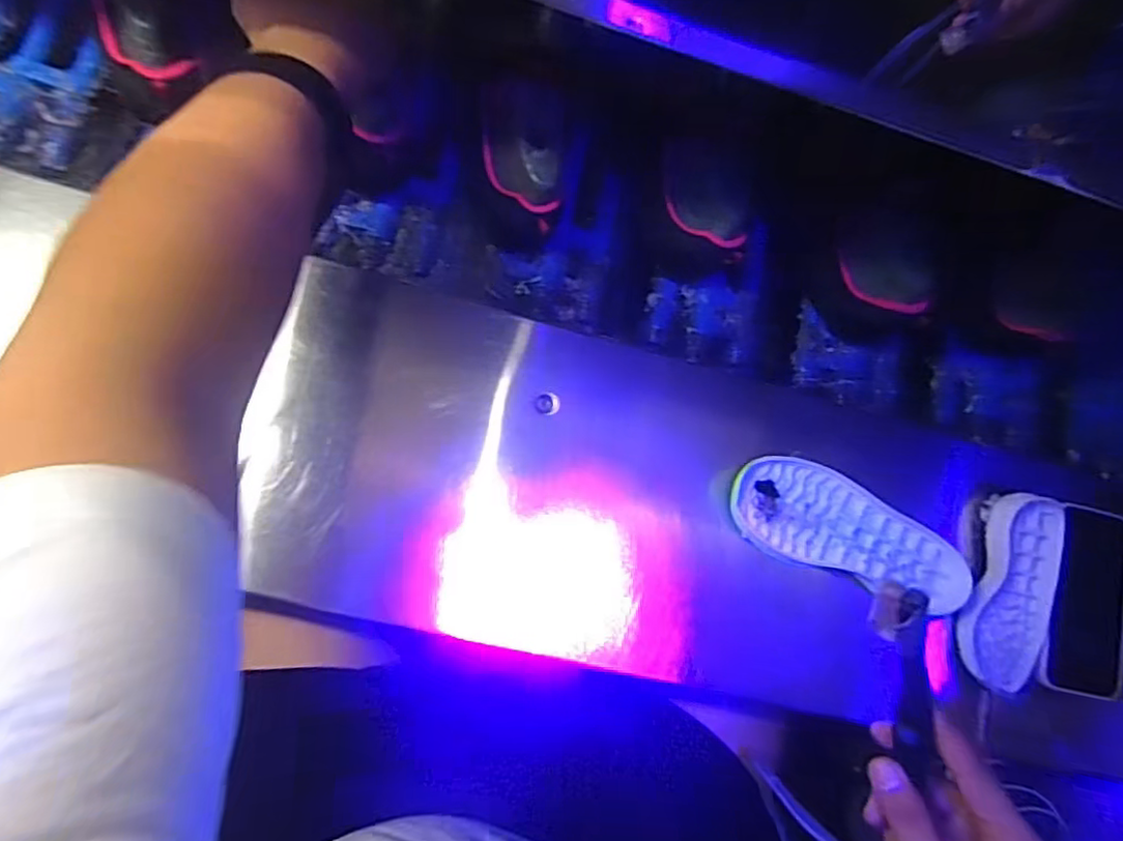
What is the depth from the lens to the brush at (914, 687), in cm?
35.7
